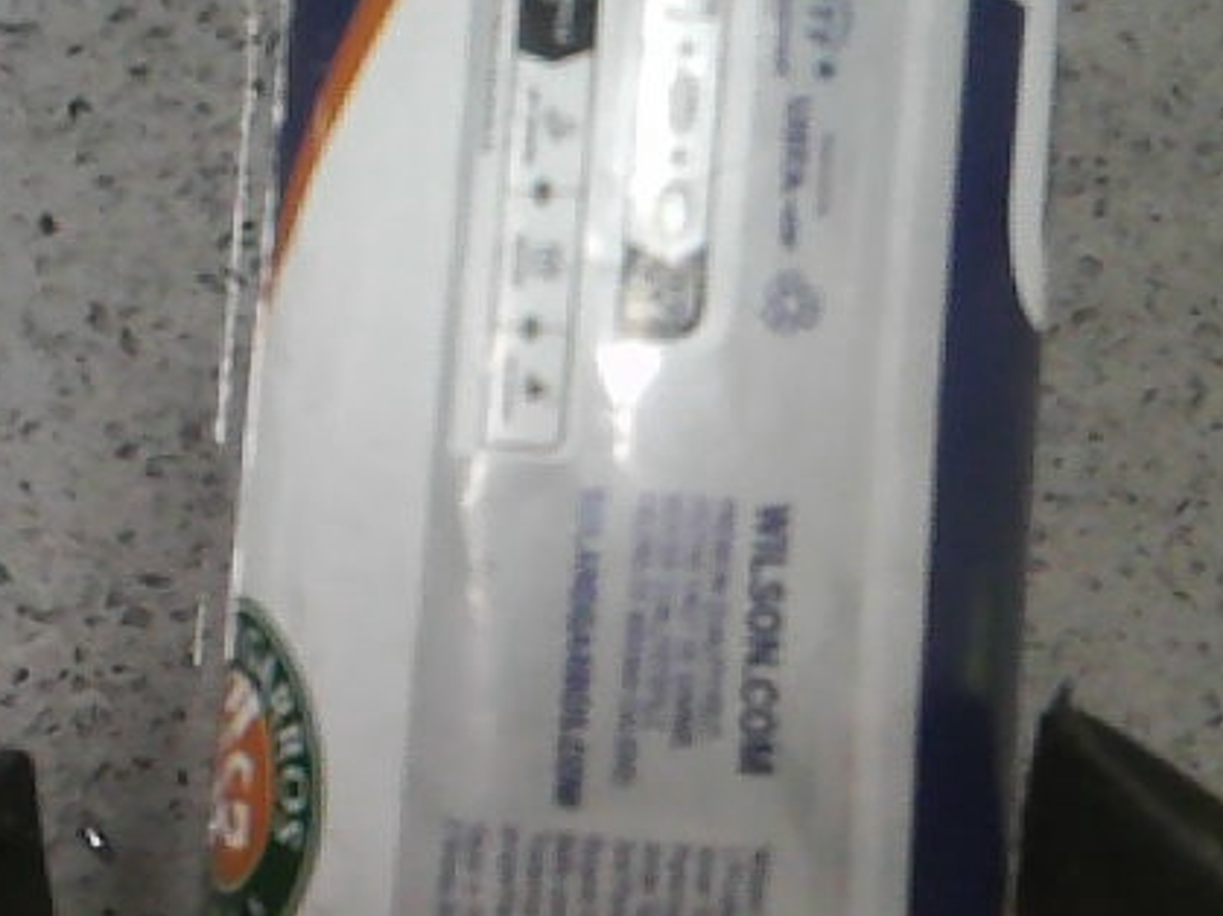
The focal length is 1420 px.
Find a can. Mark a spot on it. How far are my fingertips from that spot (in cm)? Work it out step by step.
Where the fingertips would meet: pixel (539, 836), depth ~ 11.7 cm
Can: pixel (614, 762), depth ~ 8.5 cm
Ahead = object depth - fingertip depth = 8.5 - 11.7 = -3.2 cm
Right of the fingertips ~ 0.4 cm
Down from the fingertips ~ -1.3 cm
Total distance = sqrt(ahead**2 + right**2 + down**2) = sqrt((-3.2)**2 + 0.4**2 + (-1.3)**2) = 3.5 cm
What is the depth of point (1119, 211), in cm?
18.3
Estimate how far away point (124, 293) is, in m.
0.150
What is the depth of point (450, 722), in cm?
8.7
